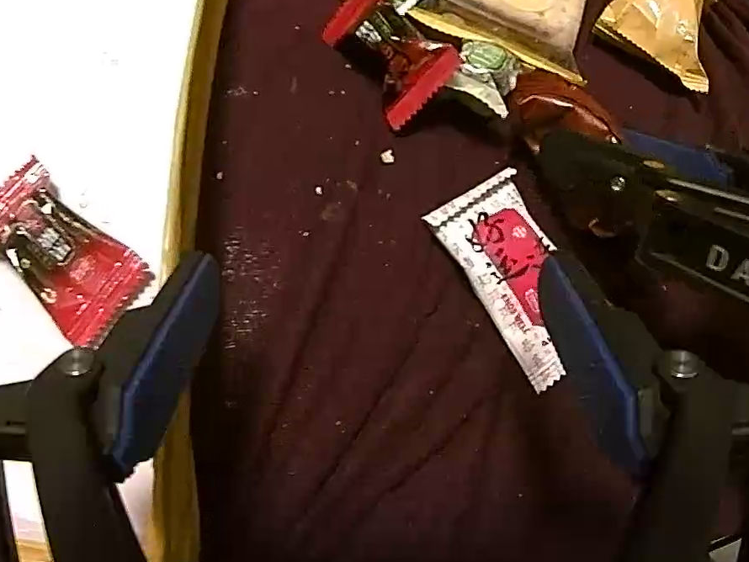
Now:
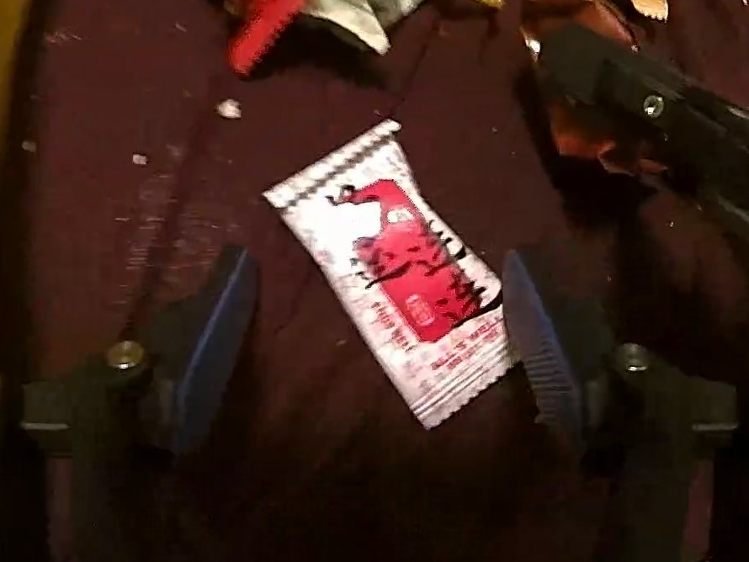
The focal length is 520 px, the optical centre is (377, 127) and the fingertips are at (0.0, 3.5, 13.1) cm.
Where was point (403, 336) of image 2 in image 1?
[522, 320]
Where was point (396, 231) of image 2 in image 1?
[518, 244]
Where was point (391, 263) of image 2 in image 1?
[514, 266]
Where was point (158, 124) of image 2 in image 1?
[331, 165]
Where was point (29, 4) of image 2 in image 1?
[215, 63]
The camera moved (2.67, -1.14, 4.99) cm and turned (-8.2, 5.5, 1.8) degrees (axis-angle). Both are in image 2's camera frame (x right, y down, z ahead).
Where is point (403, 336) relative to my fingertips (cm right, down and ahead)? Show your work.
Same point in image 1: (522, 320)
Lens distortion: noticeable, but triangulation still works here
Without the rotation = (522, 320) rotated by (8.2, -5.5, -1.8) degrees = (469, 232)
Parallax in y = 232 - 336 = -104 px
Pixels from centre = 232 - 127 = 105 px
Depth = (focal length · move down - pixels from centre · move ahead) / parallax = (520 · (-1.14) - 105 · 4.99) / (-104) = (-592.8 - 523.95) / (-104) = -1116.75 / (-104) = 10.7 cm
Right of the camera ≈ 0.6 cm
Down from the camera ≈ 4.6 cm
Offset = (right, down, depth) - fingertips = (0.6, 4.6, 10.7) - (0.0, 3.5, 13.1) = (0.6, 1.1, -2.4) cm
Between the fingers? yes
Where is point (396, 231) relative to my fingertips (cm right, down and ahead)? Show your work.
Same point in image 1: (518, 244)
Lens distortion: too large to triangulate
Estimated depth ≈ 12.3 cm
Right of the camera = (x - centre x) · depth / focal length = (396 - 377) · 12.3 / 520 = 0.4 cm
Down from the camera = (y - centre y) · depth / focal length = (231 - 127) · 12.3 / 520 = 2.5 cm
Offset = (right, down, depth) - fingertips = (0.4, 2.5, 12.3) - (0.0, 3.5, 13.1) = (0.4, -1.0, -0.8) cm
Between the fingers? maybe
